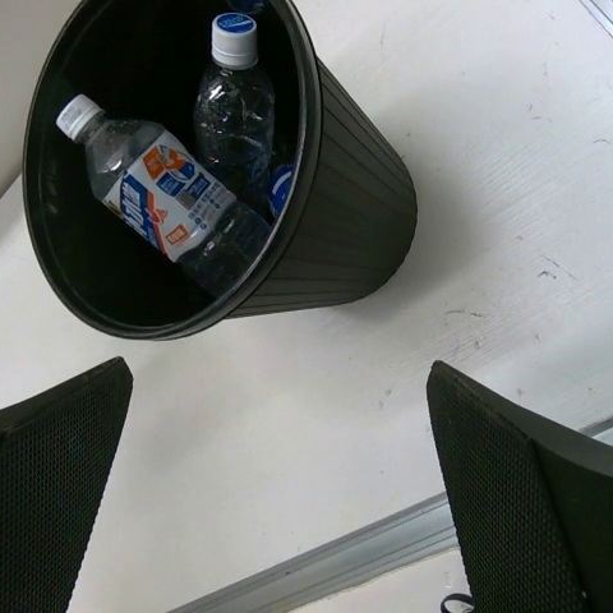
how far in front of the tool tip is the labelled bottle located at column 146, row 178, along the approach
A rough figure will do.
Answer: 21 centimeters.
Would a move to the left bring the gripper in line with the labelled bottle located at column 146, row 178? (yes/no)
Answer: Yes.
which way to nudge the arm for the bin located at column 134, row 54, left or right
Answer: Left.
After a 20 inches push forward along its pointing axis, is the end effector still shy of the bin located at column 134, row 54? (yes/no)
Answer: No.
